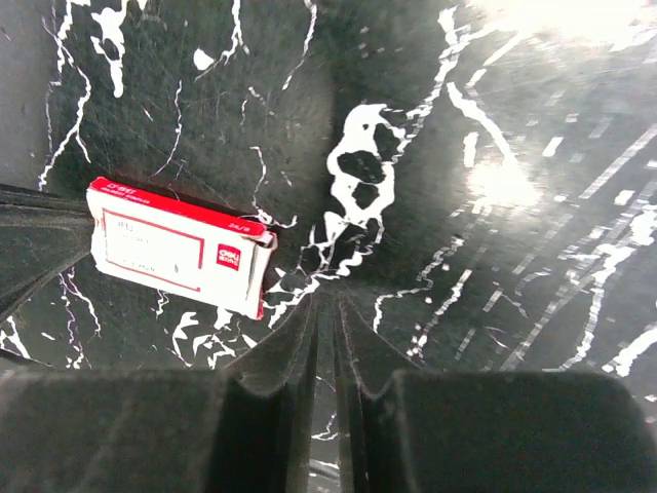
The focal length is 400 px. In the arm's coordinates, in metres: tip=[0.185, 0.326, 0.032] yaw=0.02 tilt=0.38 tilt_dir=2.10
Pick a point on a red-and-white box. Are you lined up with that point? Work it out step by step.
Red-and-white box: pixel (165, 243)
Going straight down, the gripper lands at: (334, 275)
Offset right in the picture ≈ -0.064 m
Offset up in the picture ≈ 0.015 m
Picture right, in the arm's axes = (cos(yaw), sin(yaw)) = (cos(0.02), sin(0.02)) = (1.000, 0.020)
Picture up, in the arm's axes = (-sin(yaw), cos(yaw)) = (-0.020, 1.000)
Move = offset right × picture right + offset up × picture up = -0.064 × (1.000, 0.020) + 0.015 × (-0.020, 1.000) = (-0.064, 0.014) m
Goal = tip + move = (0.185, 0.326) + (-0.064, 0.014) = (0.121, 0.340) m
Distance to move = √((-0.064)² + 0.014²) = 0.066 m
Lined up (within 0.02 m)? 0.066 ≥ 0.02, so no
